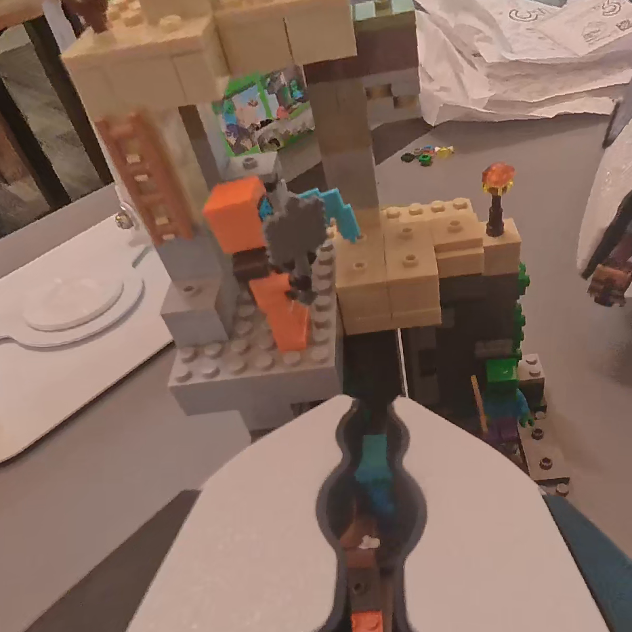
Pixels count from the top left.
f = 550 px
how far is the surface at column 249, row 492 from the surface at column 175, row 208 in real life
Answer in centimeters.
9.1 cm

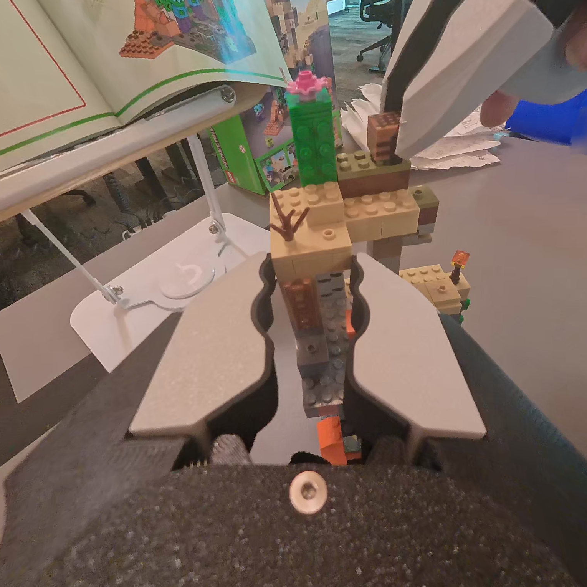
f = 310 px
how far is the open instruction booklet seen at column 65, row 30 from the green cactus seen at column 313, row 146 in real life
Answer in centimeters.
19.9 cm

